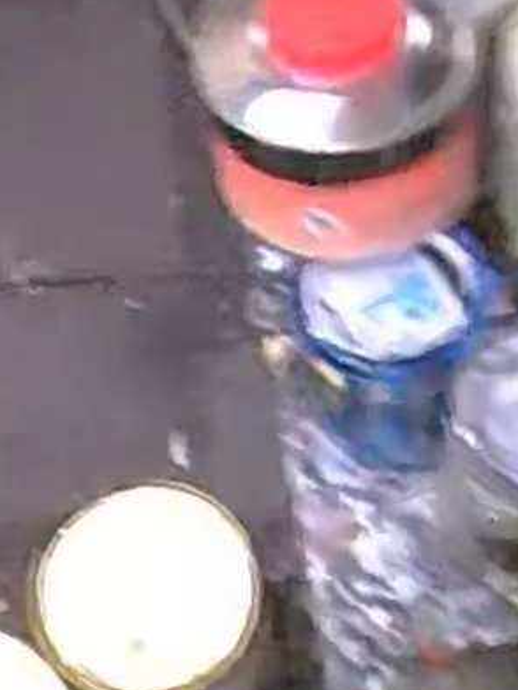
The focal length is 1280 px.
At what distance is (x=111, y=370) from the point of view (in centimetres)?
124.9

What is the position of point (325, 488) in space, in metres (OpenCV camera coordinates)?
(0.029, 0.063, 0.556)

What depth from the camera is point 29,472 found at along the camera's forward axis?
123.6 cm

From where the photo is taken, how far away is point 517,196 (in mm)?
495

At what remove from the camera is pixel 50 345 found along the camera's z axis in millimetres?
1275

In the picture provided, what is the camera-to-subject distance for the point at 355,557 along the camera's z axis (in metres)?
0.54

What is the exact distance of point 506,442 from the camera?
464mm

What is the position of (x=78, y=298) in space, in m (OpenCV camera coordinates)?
(-0.175, -0.044, 1.283)

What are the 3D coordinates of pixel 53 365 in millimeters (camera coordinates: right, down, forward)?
(-198, 21, 1273)

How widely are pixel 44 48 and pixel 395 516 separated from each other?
1.04m

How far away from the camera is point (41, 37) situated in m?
1.47

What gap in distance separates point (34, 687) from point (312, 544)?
237 mm

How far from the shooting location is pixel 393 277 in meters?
0.49

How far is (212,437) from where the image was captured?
3.911 ft
